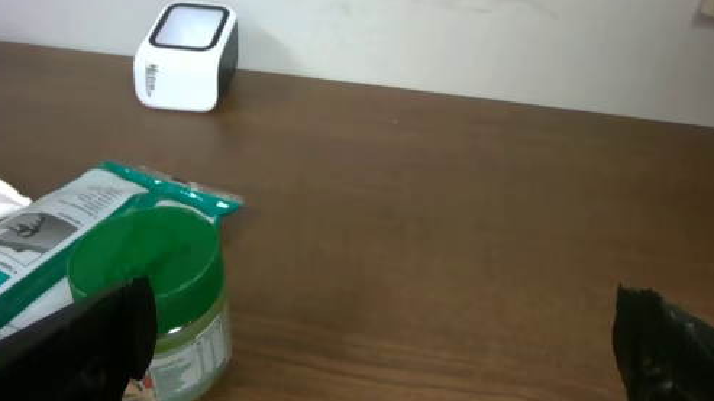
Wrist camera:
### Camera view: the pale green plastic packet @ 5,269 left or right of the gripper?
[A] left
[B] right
A

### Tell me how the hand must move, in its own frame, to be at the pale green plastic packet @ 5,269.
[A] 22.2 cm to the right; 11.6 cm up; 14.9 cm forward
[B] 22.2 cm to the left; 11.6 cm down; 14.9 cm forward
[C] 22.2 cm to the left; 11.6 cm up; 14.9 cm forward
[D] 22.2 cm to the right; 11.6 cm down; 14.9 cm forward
B

